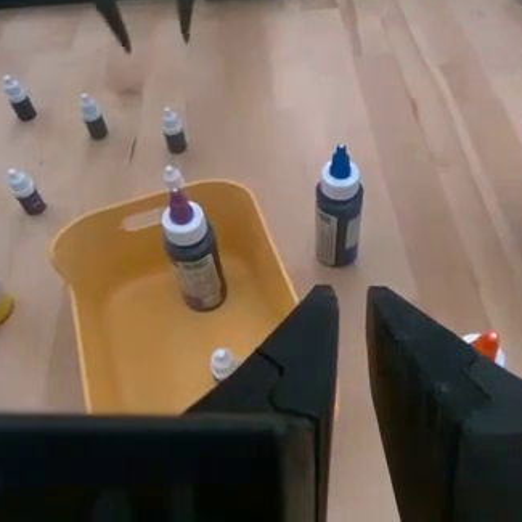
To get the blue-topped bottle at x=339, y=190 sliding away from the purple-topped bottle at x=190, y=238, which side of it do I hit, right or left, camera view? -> left
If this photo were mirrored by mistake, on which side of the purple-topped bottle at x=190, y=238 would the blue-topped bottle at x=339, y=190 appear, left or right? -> left
